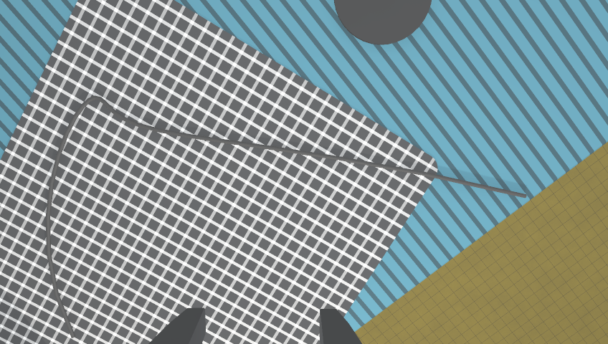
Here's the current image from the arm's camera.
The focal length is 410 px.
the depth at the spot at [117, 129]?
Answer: 37.4 cm
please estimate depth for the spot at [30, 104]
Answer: 37.1 cm
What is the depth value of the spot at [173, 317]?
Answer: 40.1 cm
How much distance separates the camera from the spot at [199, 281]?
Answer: 39.5 cm
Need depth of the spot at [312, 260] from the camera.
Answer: 39.2 cm
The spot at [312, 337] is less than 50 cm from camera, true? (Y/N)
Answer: Y
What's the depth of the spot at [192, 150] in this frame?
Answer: 37.6 cm
